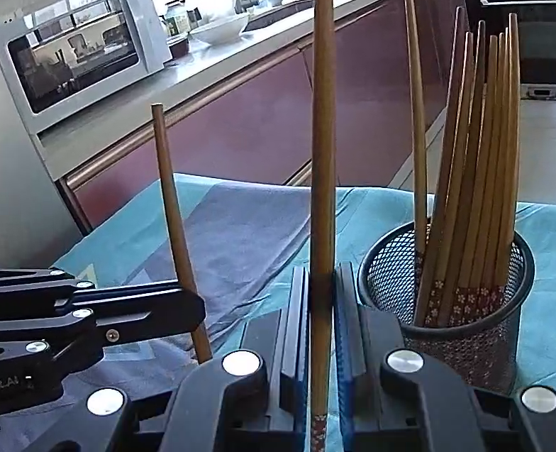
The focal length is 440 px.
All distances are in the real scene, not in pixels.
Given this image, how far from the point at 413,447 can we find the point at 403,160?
1.781 metres

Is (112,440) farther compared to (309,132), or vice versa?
(309,132)

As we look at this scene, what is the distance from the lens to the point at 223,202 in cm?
51.3

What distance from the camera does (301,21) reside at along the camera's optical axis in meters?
1.087

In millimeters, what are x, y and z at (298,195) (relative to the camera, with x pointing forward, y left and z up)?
(468, -22, 33)

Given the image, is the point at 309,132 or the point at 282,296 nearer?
the point at 282,296

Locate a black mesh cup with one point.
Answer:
(483, 360)

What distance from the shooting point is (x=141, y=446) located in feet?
0.236

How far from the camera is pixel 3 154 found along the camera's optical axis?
1.689 ft

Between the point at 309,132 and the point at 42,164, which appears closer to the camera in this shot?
the point at 42,164

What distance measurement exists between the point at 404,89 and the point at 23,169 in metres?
1.519

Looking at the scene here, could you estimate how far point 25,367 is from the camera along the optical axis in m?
0.111

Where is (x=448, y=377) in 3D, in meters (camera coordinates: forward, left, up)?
(0.076, -0.032, -0.030)

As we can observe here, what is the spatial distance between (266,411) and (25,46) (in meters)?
0.921

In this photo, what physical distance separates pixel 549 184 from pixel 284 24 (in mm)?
1157

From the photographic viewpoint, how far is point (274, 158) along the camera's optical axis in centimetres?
108.3

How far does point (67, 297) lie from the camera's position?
0.171m

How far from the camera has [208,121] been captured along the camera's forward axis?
904 mm
